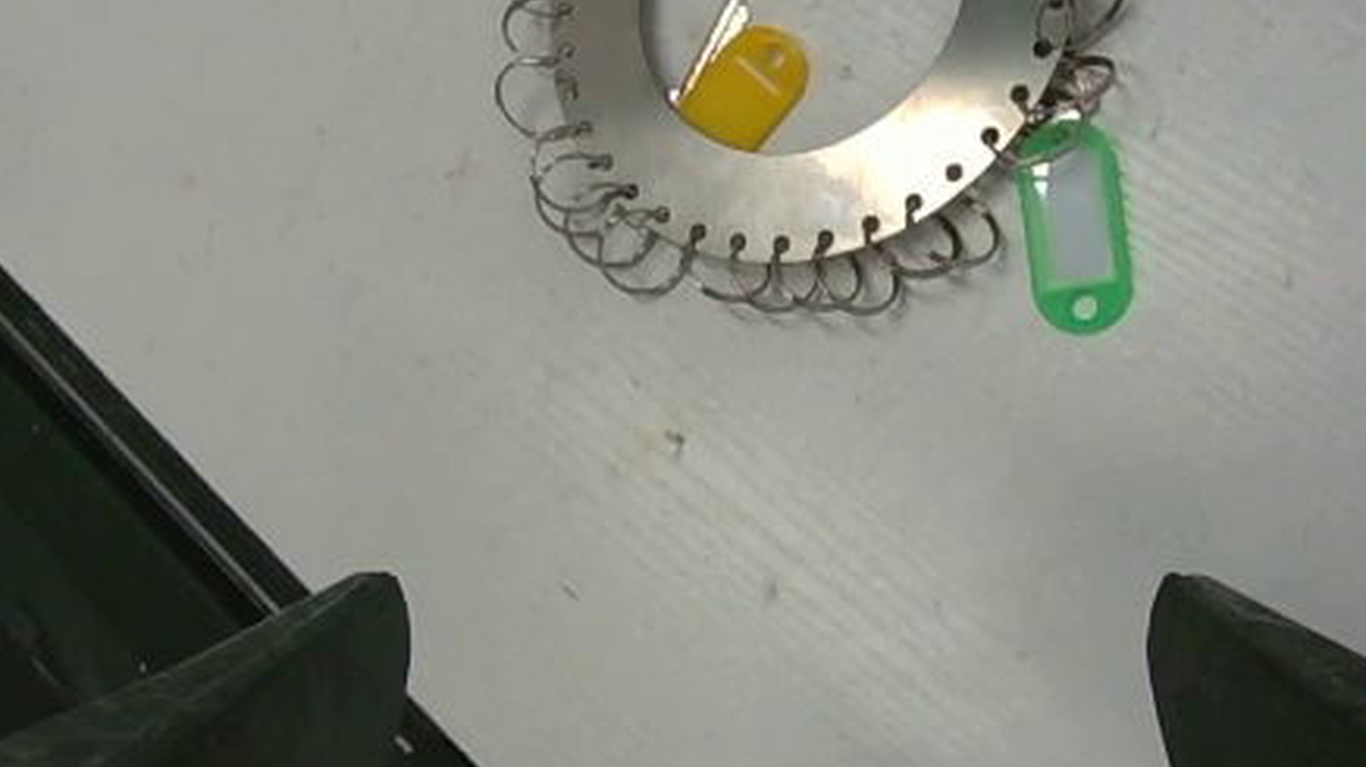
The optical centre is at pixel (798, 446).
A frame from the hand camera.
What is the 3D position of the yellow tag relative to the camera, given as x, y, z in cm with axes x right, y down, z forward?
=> (-1.3, -8.8, 30.8)
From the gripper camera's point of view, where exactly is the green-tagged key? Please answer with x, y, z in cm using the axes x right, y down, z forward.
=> (6.2, -5.6, 28.1)
